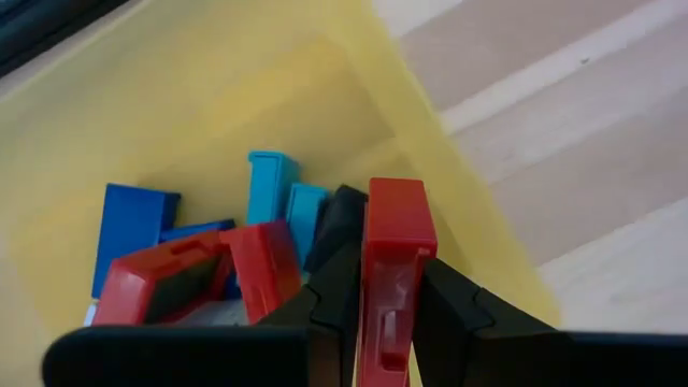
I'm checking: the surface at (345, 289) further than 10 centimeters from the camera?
nope
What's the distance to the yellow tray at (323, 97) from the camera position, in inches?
7.6 inches
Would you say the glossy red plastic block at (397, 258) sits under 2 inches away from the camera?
nope
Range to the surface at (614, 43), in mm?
176 millimeters
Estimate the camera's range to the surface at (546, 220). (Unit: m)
0.178 meters
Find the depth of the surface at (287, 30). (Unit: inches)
7.6 inches
